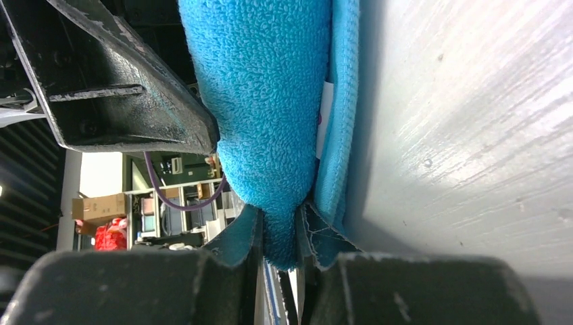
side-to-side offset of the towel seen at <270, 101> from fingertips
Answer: 3 mm to the left
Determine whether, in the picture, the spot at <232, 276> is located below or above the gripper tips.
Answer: below
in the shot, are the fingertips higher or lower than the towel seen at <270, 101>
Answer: lower
